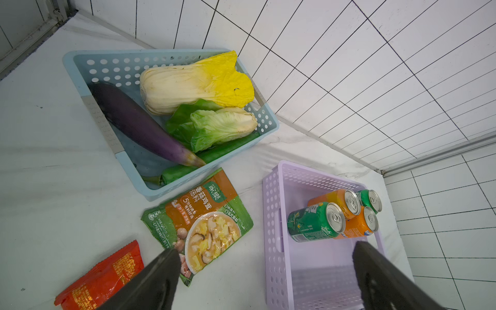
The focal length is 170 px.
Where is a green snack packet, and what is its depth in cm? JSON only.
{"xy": [200, 222], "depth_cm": 30.0}
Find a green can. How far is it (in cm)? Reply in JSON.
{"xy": [316, 222], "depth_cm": 33.2}
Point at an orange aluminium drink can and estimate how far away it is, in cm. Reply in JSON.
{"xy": [343, 197], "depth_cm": 38.1}
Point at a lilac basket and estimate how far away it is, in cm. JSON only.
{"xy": [310, 280], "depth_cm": 39.2}
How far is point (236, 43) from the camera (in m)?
0.396
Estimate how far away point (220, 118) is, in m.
0.315
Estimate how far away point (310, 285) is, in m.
0.387
